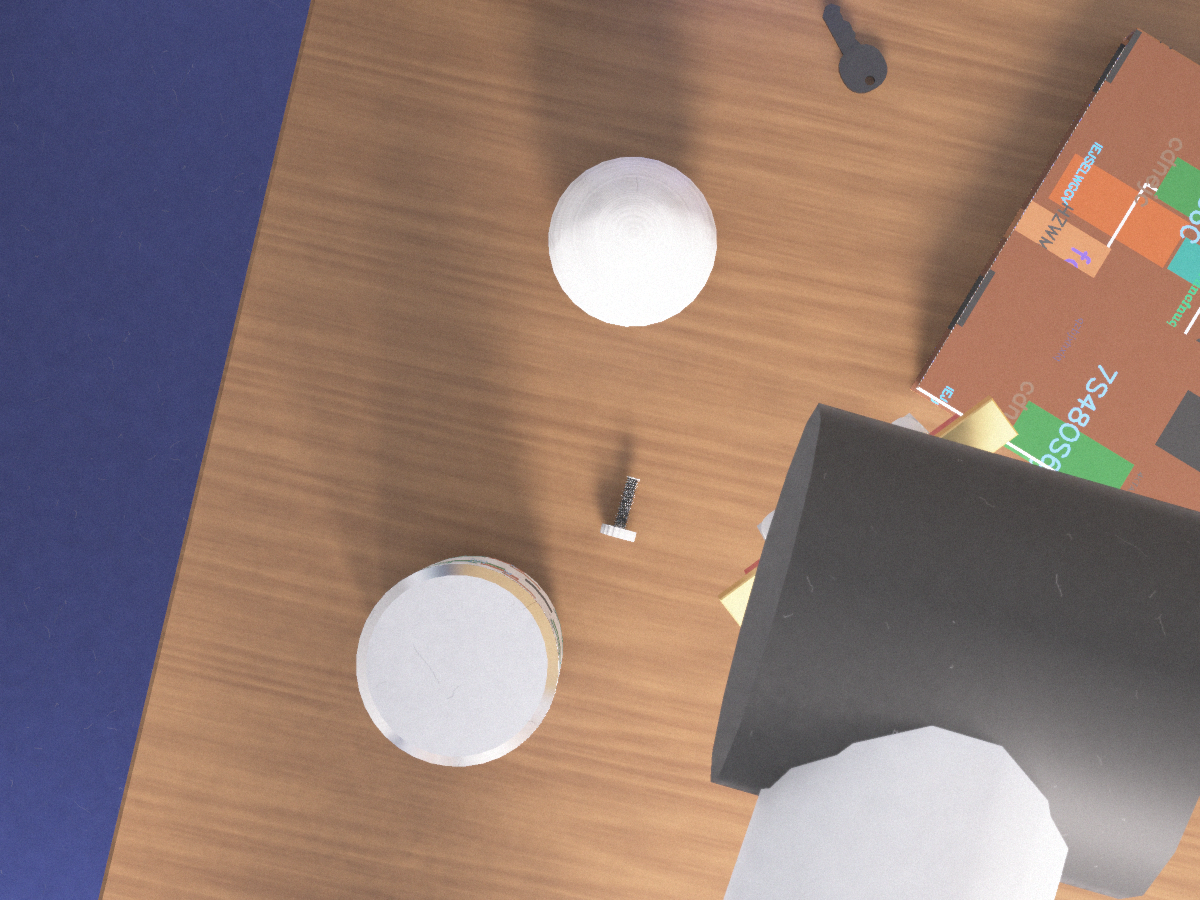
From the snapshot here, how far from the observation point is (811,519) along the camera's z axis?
2.006 ft

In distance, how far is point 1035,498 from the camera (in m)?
0.629

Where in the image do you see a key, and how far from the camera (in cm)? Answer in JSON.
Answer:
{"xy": [854, 54], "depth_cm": 100.4}

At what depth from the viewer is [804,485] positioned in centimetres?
62.8

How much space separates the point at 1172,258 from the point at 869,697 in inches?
16.79

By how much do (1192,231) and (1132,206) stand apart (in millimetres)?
26

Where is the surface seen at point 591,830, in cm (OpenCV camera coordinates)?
(-0.3, 15.5, 100.3)

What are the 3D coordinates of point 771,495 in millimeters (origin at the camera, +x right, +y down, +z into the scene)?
(70, 19, 1005)

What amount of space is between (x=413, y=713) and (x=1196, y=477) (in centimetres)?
32.7

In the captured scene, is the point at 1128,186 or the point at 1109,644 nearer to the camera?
the point at 1109,644

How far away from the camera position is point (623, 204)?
3.089 ft

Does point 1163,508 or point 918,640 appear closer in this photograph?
point 918,640

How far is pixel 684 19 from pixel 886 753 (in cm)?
47.2

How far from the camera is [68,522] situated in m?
1.726

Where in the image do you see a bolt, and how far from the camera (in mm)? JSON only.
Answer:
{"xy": [623, 513], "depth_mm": 995}

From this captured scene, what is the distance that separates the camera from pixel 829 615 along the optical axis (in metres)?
0.606

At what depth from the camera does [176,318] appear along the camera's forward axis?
5.671ft

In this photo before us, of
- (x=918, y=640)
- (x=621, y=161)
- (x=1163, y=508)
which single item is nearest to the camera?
(x=918, y=640)

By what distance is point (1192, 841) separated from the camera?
1.003m
